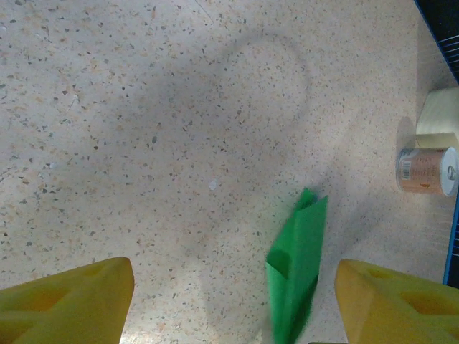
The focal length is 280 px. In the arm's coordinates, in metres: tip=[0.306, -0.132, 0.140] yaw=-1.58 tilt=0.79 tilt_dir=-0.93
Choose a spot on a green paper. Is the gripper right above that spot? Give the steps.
Green paper: pixel (294, 256)
Where the gripper would land: (118, 216)
Offset right in the image: about 0.171 m
Offset up in the image: about -0.058 m
Image right, in the arm's axes = (cos(yaw), sin(yaw)) = (cos(-1.58), sin(-1.58)) = (-0.009, -1.000)
Image up, in the arm's axes = (-sin(yaw), cos(yaw)) = (1.000, -0.009)
Move = offset right * image right + offset up * image up = 0.171 * (-0.009, -1.000) + (-0.058) * (1.000, -0.009) = (-0.060, -0.170) m
New position = tip + move = (0.306, -0.132) + (-0.060, -0.170) = (0.246, -0.302) m
Length of the move = sqrt((-0.060)^2 + (-0.170)^2) = 0.180 m
Lined up (within 0.02 m)? 0.180 >= 0.02, so no
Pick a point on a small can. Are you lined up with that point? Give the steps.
Small can: pixel (426, 171)
Where the gripper would land: (118, 216)
Offset right in the image: about 0.431 m
Offset up in the image: about 0.026 m
Image right, in the arm's axes = (cos(yaw), sin(yaw)) = (cos(-1.58), sin(-1.58)) = (-0.009, -1.000)
Image up, in the arm's axes = (-sin(yaw), cos(yaw)) = (1.000, -0.009)
Move = offset right * image right + offset up * image up = 0.431 * (-0.009, -1.000) + 0.026 * (1.000, -0.009) = (0.022, -0.431) m
New position = tip + move = (0.306, -0.132) + (0.022, -0.431) = (0.328, -0.563) m
Length of the move = sqrt(0.022^2 + (-0.431)^2) = 0.432 m
Lined up (within 0.02 m)? 0.432 >= 0.02, so no
